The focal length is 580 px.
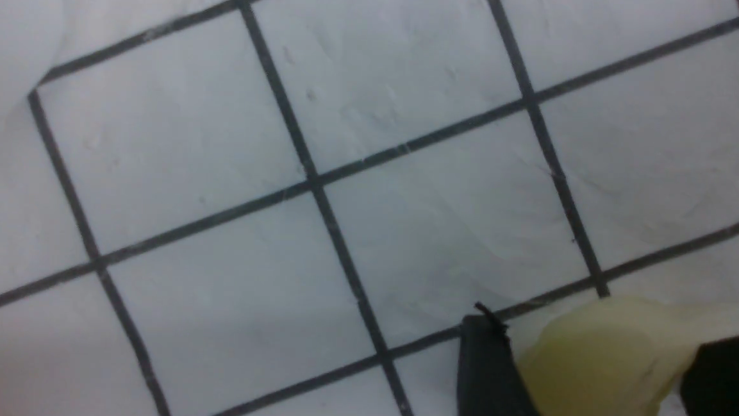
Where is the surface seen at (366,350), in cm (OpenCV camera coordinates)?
(-0.1, 3.0, 12.1)

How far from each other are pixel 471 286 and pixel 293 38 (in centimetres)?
6.4

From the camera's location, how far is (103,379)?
12.1cm

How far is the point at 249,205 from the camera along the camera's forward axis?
0.395 feet

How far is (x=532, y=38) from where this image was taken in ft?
0.40

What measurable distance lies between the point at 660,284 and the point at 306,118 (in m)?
0.08

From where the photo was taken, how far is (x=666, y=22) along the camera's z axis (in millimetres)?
121

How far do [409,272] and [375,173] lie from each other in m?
0.02

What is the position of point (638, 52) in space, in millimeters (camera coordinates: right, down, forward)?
(56, -32, 120)

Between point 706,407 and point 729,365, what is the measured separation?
12mm

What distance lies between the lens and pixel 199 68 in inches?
4.75

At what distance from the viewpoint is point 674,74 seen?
12.1 centimetres

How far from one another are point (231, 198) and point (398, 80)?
0.139 feet

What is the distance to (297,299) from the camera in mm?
121

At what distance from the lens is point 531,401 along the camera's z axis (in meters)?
0.08

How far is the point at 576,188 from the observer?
0.395 feet

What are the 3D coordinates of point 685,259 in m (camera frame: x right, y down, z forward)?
(0.066, 0.011, 0.121)

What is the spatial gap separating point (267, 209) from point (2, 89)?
0.06 meters
